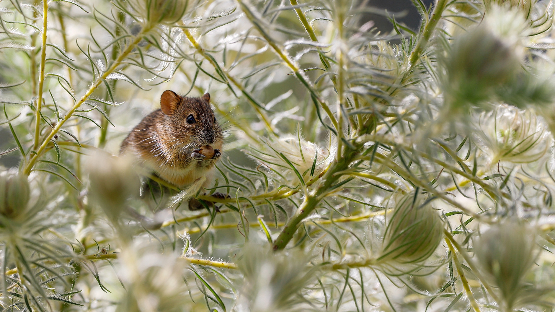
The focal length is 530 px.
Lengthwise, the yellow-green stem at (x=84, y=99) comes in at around 0.12 meters.
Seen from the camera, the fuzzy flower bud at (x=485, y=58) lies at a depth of 0.26 meters.
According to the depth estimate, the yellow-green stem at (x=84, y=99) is 0.36 meters from the camera.
